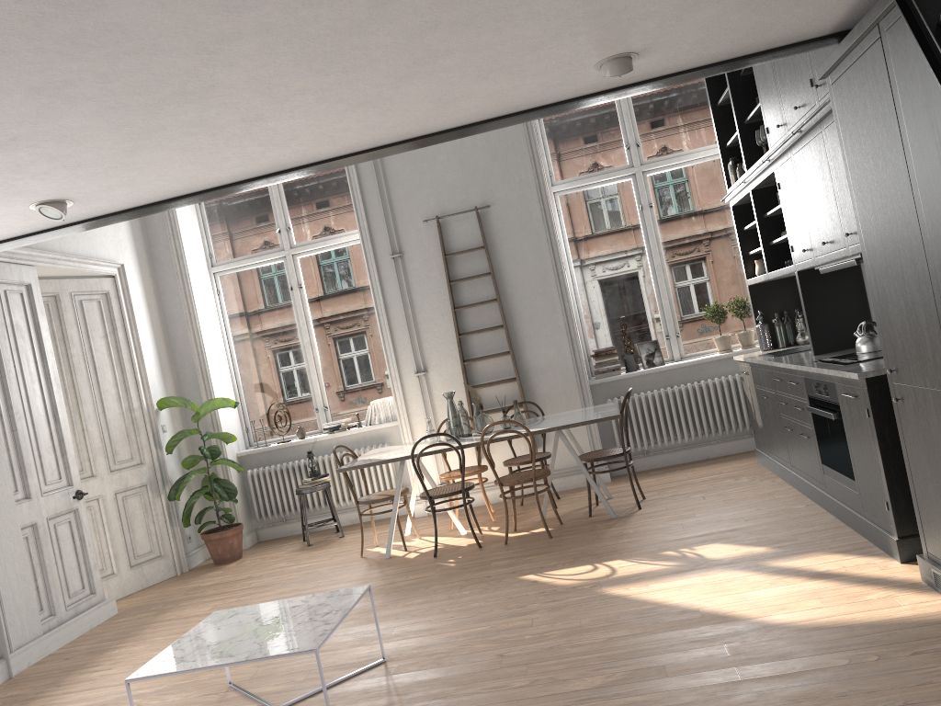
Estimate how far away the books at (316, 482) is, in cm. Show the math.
Opposite edges: (298, 486), (329, 481)
True span: about 30.5 cm
Apparent span = sqrt((329 - 298)^2 + (486 - 481)^2) = 31 px
Focal length: about 810 px
Depth = focal length * true span / apparent span = 810 * 30.5 / 31 = 796.9 cm
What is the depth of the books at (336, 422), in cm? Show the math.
Opposite edges: (325, 425), (352, 420)
True span: about 28.3 cm
Apparent span = sqrt((352 - 325)^2 + (425 - 420)^2) = 27 px
Depth = focal length * true span / apparent span = 810 * 28.3 / 27 = 849.0 cm
